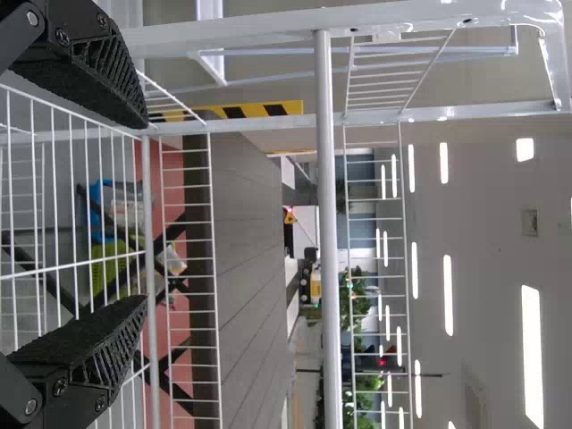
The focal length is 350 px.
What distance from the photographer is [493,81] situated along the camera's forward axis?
138.7 cm

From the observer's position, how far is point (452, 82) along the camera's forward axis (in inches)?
55.60

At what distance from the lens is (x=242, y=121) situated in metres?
0.51

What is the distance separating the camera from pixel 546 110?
0.46 m

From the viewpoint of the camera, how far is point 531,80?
4.479 feet

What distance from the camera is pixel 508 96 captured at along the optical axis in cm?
137.7

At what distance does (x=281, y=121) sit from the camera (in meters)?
0.50
